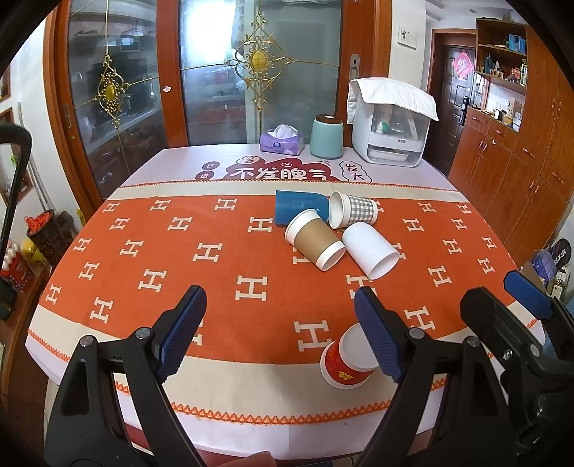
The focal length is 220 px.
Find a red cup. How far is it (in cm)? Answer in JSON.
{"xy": [347, 360], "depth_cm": 18.7}
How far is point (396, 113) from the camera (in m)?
0.635
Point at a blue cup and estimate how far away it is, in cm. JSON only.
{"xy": [290, 203], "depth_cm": 42.5}
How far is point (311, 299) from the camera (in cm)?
33.2
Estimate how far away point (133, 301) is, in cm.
30.2
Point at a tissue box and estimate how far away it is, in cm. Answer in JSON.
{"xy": [291, 146], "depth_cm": 74.3}
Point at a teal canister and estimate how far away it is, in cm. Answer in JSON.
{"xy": [325, 144], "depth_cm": 71.6}
